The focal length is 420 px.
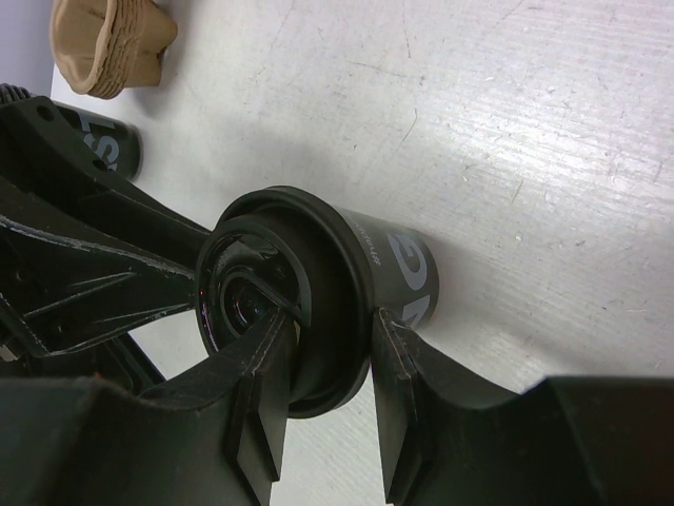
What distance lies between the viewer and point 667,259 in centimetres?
16.1

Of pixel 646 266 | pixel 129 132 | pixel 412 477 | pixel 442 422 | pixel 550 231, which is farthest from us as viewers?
pixel 129 132

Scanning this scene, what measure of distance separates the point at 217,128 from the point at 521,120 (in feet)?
0.765

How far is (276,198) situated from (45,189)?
0.122 metres

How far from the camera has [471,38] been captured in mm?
205

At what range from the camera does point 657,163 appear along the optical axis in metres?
0.162

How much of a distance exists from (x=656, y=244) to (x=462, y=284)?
0.082 metres

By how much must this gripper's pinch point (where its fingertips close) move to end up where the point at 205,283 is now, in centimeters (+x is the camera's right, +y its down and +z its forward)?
(-4.9, -0.6, 1.7)

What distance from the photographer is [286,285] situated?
0.140 meters

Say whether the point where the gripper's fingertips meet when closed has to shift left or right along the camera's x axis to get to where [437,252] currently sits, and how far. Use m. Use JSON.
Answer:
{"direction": "right", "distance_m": 0.058}

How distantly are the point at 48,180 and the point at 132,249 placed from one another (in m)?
0.060

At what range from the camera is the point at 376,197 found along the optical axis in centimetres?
24.3

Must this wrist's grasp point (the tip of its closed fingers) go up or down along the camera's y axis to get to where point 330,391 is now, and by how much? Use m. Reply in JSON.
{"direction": "down", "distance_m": 0.031}

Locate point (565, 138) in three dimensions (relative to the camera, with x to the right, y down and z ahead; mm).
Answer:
(102, -50, 182)

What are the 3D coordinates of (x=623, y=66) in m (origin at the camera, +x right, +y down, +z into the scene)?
(0.118, -0.075, 0.167)

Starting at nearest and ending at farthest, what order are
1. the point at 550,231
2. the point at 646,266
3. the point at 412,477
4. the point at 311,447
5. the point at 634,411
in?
the point at 634,411, the point at 412,477, the point at 646,266, the point at 550,231, the point at 311,447

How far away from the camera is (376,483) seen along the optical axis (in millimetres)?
251

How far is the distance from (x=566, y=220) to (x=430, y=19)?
126mm

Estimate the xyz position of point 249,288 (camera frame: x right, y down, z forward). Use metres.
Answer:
(-0.032, 0.014, 0.155)

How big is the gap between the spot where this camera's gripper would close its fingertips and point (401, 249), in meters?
0.048

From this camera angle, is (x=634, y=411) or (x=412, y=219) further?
(x=412, y=219)

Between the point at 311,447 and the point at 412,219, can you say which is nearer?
the point at 412,219

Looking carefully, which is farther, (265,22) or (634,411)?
(265,22)

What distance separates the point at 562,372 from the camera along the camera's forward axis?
0.186m

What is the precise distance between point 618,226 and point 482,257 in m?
0.058

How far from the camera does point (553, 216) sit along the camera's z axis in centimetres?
18.6

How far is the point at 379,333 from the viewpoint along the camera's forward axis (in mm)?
122
